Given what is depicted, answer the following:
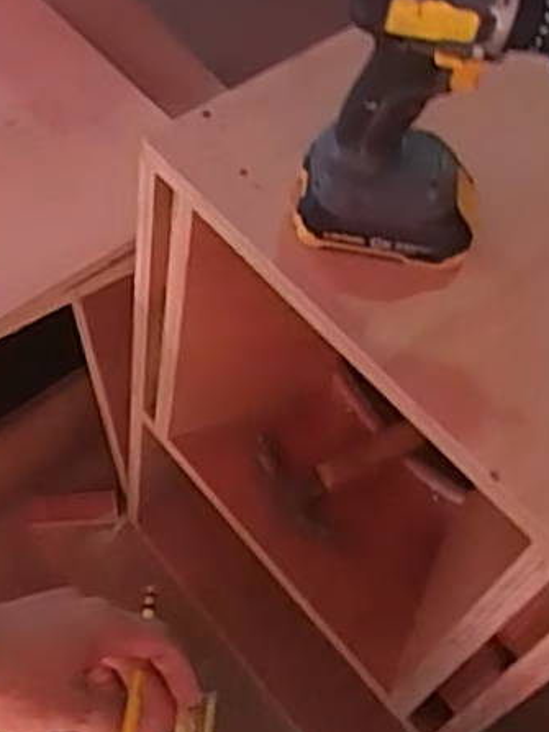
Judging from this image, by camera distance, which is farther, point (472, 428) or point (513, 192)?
point (513, 192)

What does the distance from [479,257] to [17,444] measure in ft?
2.24

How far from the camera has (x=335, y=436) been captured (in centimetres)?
97.4

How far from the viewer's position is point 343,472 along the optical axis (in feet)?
3.17

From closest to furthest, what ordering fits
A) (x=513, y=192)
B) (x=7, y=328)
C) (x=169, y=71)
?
(x=513, y=192) → (x=7, y=328) → (x=169, y=71)

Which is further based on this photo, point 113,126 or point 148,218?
point 113,126

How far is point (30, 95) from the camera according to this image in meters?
0.92

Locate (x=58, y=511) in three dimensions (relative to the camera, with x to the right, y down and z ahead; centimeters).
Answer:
(-27.3, 18.2, 124.2)

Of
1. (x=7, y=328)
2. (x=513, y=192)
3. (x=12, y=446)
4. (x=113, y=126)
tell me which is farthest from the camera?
(x=12, y=446)

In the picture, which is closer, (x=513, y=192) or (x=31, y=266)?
(x=513, y=192)

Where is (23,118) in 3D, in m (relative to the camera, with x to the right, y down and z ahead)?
(-0.244, -0.239, 0.911)

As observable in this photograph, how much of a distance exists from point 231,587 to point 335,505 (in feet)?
1.07

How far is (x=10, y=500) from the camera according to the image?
1.23 m

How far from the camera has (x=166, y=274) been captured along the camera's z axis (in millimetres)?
797

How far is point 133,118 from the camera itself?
3.001ft

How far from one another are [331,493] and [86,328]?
0.32m

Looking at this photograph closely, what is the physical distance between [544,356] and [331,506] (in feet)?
1.24

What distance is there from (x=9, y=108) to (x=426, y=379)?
52.8 cm

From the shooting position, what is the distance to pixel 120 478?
1.24 m

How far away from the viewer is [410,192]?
2.006ft

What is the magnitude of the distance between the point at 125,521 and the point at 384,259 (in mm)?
706

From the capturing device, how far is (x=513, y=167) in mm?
711

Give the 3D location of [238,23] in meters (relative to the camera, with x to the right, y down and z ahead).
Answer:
(-0.054, -0.535, 1.474)
